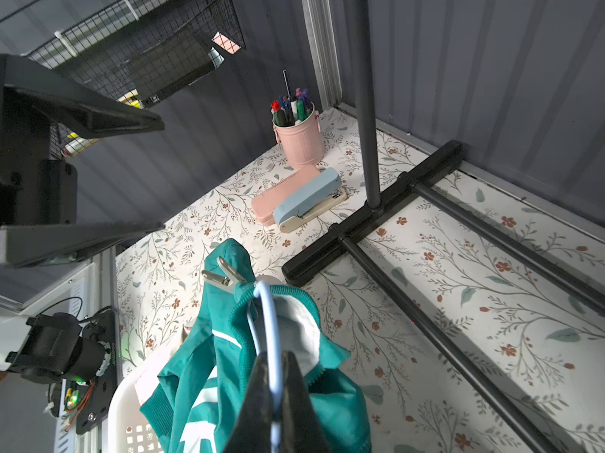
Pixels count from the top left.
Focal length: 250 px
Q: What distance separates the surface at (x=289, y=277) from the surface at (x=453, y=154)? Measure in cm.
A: Roughly 35.9 cm.
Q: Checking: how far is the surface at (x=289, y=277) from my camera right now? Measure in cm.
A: Roughly 42.6 cm.
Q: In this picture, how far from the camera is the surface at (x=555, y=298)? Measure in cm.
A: Roughly 35.0 cm.
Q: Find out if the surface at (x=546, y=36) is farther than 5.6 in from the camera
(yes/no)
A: Yes.
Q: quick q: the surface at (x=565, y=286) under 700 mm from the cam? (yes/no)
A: Yes.
